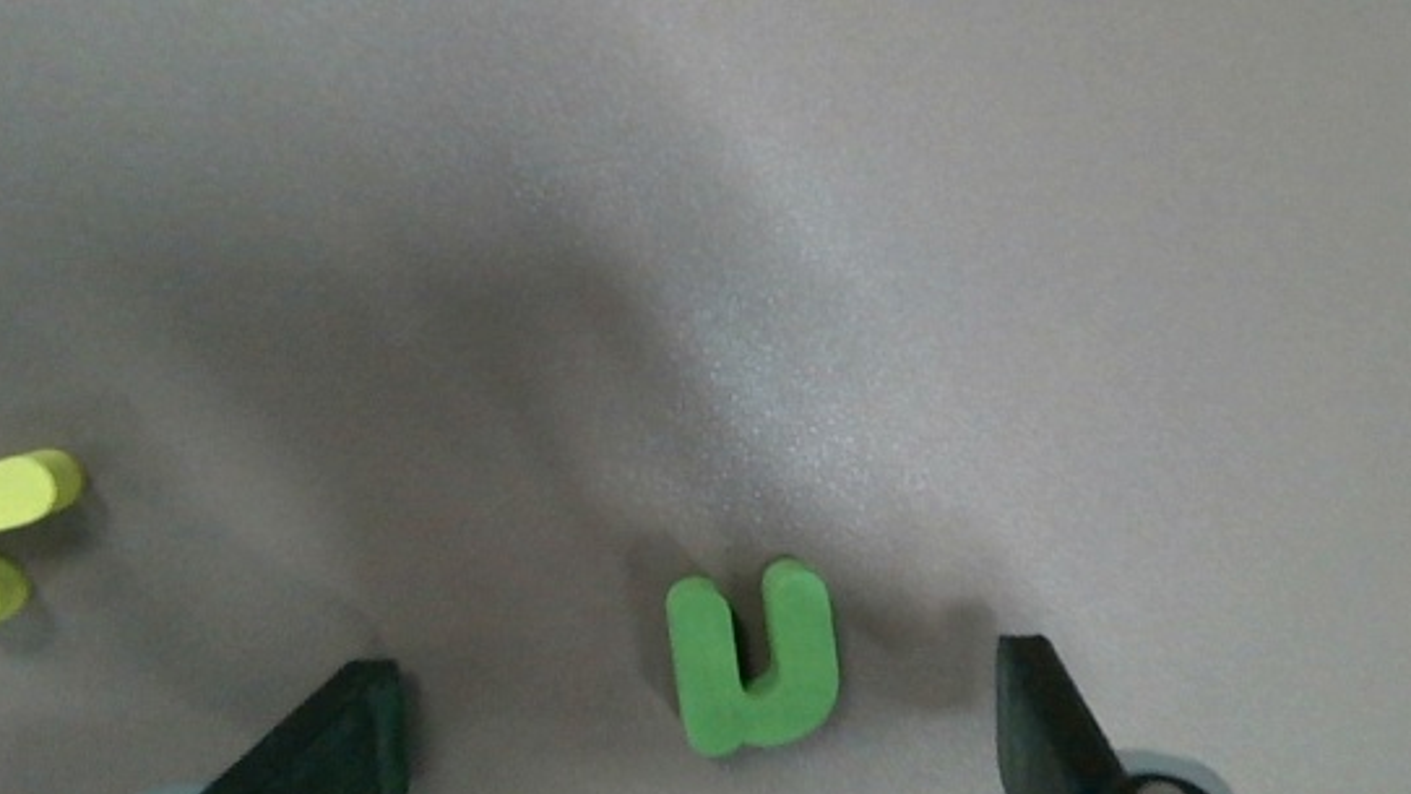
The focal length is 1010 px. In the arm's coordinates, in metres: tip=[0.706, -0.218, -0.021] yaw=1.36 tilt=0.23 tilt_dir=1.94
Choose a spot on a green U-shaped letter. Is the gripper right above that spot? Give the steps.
Green U-shaped letter: at (766, 711)
Going straight down, the gripper lands at: (701, 660)
Gap right in the image ≈ 0.006 m
Gap up in the image ≈ 0.000 m
Image right, in the arm's axes = (cos(yaw), sin(yaw)) = (cos(1.36), sin(1.36)) = (0.209, 0.978)
Image up, in the arm's axes = (-sin(yaw), cos(yaw)) = (-0.978, 0.209)
Move = gap right × image right + gap up × image up = 0.006 × (0.209, 0.978) + 0.000 × (-0.978, 0.209) = (0.001, 0.006) m
Target = tip + move = (0.706, -0.218) + (0.001, 0.006) = (0.707, -0.212) m
Length of the move = √(0.001² + 0.006²) = 0.006 m
Lined up (within 0.02 m)? 0.006 < 0.02, so yes
